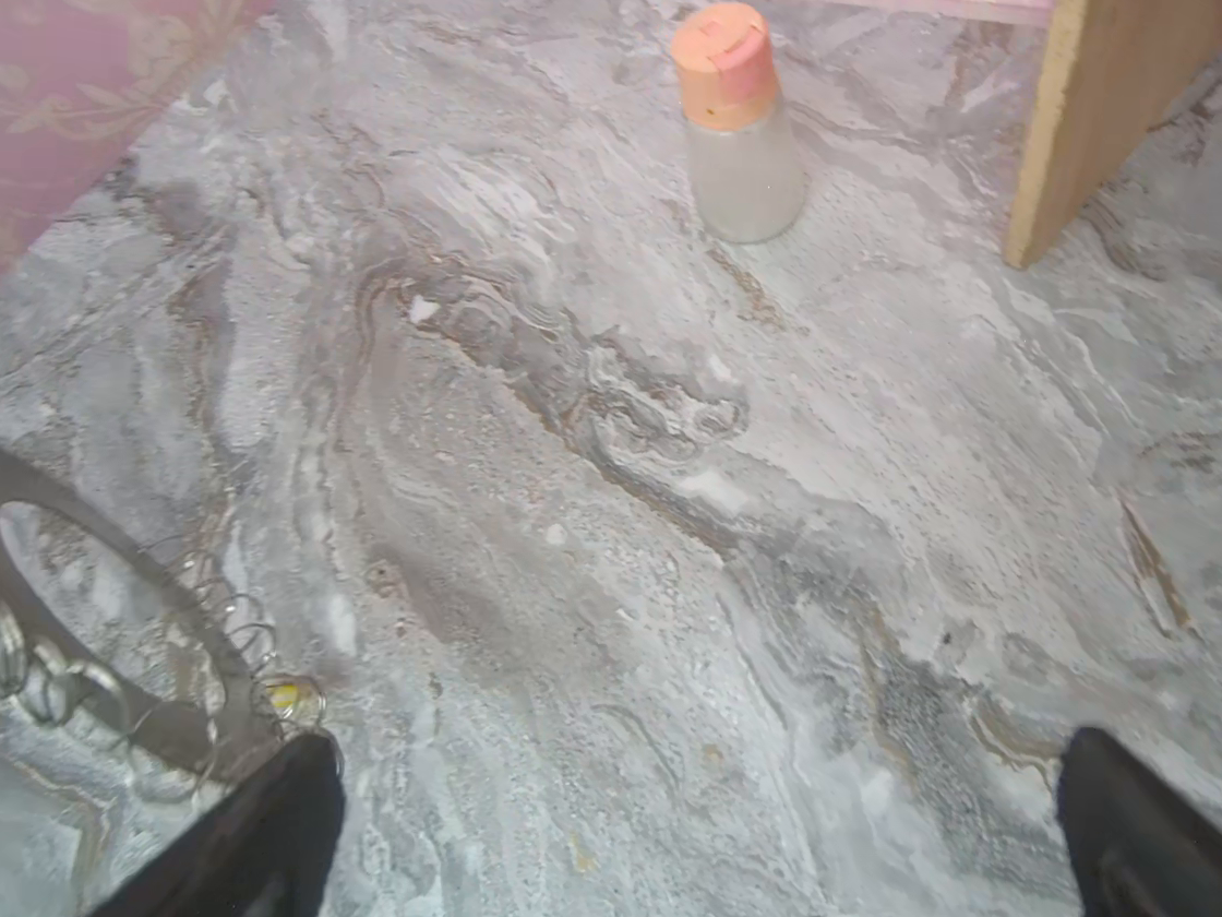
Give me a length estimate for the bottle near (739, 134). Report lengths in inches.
~4.7 in.

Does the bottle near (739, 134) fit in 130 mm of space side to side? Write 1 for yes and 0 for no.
1

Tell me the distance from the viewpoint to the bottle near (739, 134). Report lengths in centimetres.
~37.0 cm.

